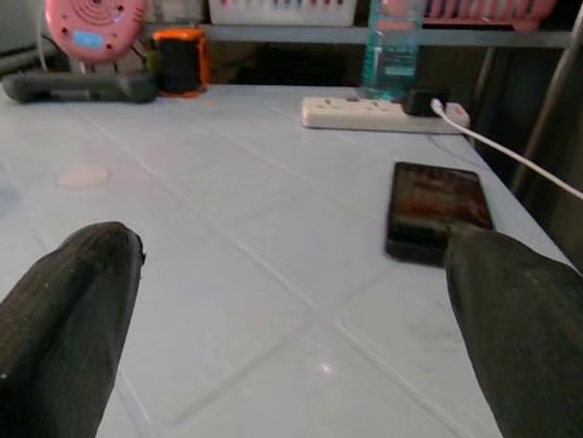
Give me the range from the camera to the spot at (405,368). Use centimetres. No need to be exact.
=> 23 centimeters
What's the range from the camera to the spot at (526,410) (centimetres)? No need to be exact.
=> 7 centimeters
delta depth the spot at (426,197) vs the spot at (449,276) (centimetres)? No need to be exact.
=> 28 centimeters
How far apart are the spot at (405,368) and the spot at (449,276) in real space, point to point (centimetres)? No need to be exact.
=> 15 centimeters
